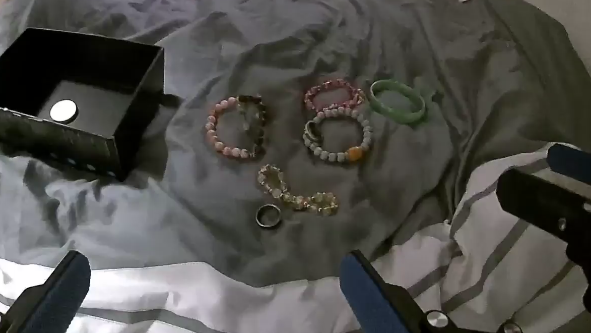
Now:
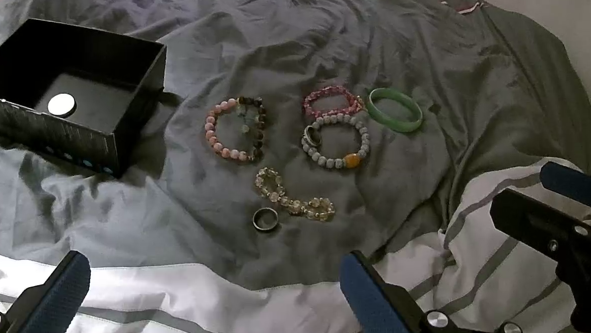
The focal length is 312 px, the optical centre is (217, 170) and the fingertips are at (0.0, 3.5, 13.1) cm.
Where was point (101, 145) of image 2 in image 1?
[102, 148]
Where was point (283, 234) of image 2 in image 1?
[287, 230]
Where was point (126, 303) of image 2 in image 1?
[130, 303]
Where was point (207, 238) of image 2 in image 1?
[210, 236]
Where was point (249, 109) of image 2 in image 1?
[249, 106]
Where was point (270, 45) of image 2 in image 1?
[269, 42]
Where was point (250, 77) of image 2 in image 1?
[249, 75]
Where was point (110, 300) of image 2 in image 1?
[114, 301]
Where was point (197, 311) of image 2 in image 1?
[201, 309]
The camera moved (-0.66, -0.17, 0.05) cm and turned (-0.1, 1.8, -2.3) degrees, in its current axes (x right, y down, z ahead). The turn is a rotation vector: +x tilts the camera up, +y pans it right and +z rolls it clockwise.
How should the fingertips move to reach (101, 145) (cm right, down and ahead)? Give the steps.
Match in image 1: (102, 148)
Lens distortion: small
Without the rotation = (102, 148) rotated by (0.1, -1.8, 2.3) degrees = (92, 142)
Shift in x = 92 - 101 = -9 px, too small to triangulate
Depth ≈ 22.9 cm
Right of the camera ≈ -9.0 cm
Down from the camera ≈ -2.0 cm
Offset = (right, down, depth) - fingertips = (-9.0, -2.0, 22.9) - (0.0, 3.5, 13.1) = (-9.0, -5.5, 9.8) cm
Would closing now pinch that exact spot? no
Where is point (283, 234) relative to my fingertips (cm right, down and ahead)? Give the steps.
Match in image 1: (287, 230)
Lens distortion: small
Without the rotation = (287, 230) rotated by (0.1, -1.8, 2.3) degrees = (274, 232)
Shift in x = 274 - 283 = -9 px, too small to triangulate
Depth ≈ 23.1 cm
Right of the camera ≈ 5.1 cm
Down from the camera ≈ 4.9 cm
Offset = (right, down, depth) - fingertips = (5.1, 4.9, 23.1) - (0.0, 3.5, 13.1) = (5.1, 1.4, 10.0) cm
Would closing now pinch that exact spot? no
